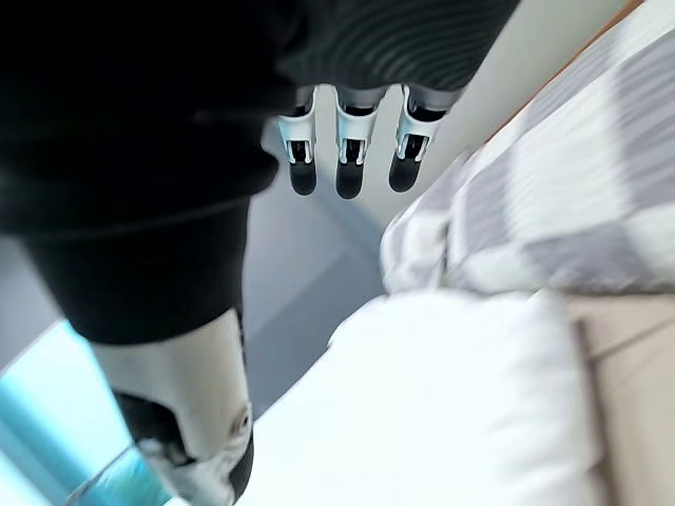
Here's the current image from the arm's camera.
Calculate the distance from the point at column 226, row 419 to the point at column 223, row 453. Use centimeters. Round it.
Roughly 1 cm.

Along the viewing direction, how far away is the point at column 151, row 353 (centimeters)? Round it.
The camera is 6 cm from the point at column 151, row 353.

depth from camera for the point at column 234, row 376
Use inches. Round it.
Its depth is about 3 in.

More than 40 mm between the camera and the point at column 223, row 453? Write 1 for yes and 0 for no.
1

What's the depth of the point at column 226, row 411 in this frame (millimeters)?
75 mm.

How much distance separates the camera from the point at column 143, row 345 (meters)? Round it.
0.06 m or so.

